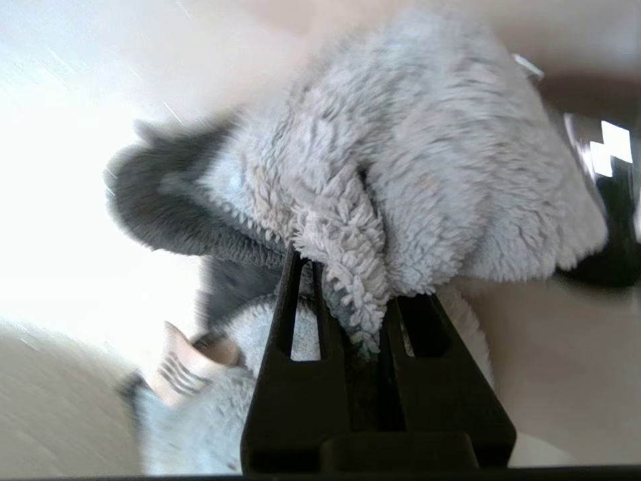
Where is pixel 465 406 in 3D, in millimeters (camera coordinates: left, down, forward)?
(-25, 28, 73)

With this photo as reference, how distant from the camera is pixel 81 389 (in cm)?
18.8

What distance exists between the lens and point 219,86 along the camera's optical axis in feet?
0.541

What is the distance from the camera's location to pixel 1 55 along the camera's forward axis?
0.187m

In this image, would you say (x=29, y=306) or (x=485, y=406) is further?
(x=29, y=306)

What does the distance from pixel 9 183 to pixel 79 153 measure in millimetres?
41

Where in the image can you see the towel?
[420, 166]

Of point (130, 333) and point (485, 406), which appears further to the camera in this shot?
point (130, 333)

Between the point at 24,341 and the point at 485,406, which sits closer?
the point at 485,406

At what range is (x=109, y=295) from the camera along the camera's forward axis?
0.186 m

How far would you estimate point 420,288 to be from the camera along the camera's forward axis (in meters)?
0.100

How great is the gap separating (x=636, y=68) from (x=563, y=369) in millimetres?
78

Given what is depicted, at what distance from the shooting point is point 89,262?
0.616 feet

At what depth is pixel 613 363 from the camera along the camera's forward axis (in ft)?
0.372

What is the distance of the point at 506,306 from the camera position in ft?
0.426

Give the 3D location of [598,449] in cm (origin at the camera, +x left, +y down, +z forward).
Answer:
(-7.3, 5.5, 11.3)

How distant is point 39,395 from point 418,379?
190 mm
